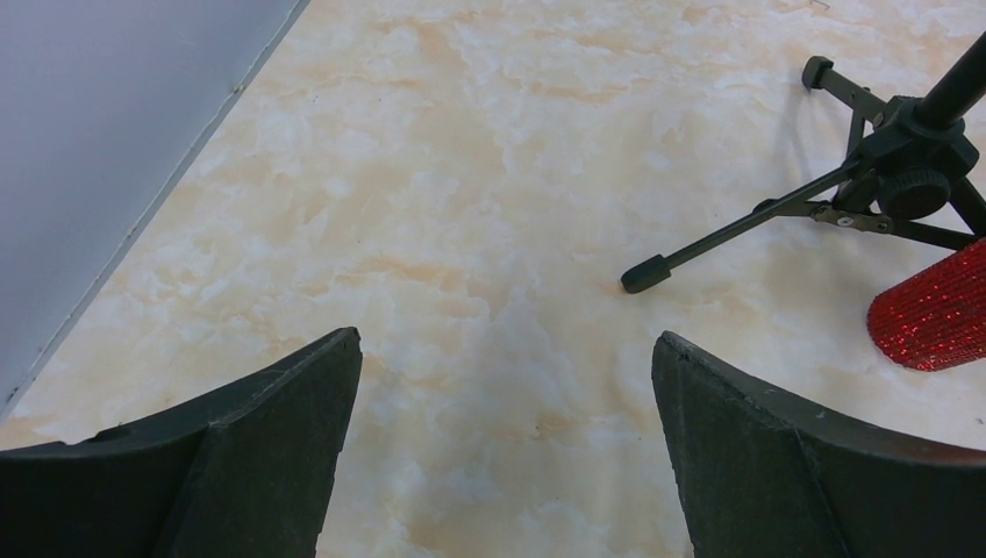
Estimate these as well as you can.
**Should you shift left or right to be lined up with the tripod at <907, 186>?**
right

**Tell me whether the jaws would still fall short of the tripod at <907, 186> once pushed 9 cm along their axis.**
No.

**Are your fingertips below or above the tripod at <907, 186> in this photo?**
Below.

